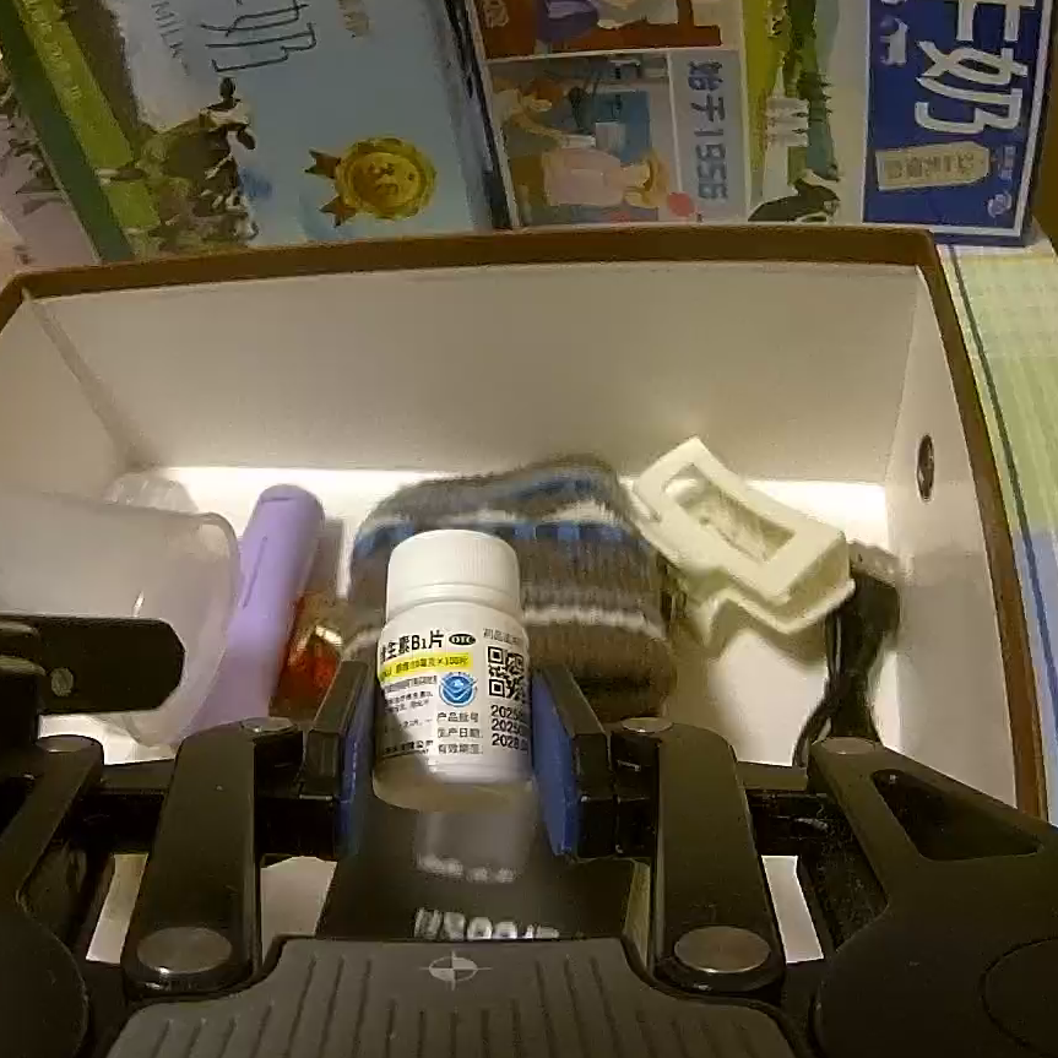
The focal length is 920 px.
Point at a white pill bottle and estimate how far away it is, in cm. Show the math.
Location: (450, 644)
Opposite edges: (378, 668), (527, 668)
Size in the image = 527 − 378 = 149 px
Physical size ≈ 2.3 cm
Distance from the camera = focal length × physical size / size in the image = 920 × 2.3 / 149 = 14.2 cm
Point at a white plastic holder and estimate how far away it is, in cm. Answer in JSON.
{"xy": [743, 549], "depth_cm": 28.5}
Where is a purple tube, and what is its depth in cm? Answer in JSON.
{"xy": [280, 538], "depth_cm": 34.0}
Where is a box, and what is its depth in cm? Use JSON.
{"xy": [770, 1], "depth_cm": 35.1}
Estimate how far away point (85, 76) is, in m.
0.379
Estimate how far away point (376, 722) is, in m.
0.135
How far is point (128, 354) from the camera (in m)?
0.364
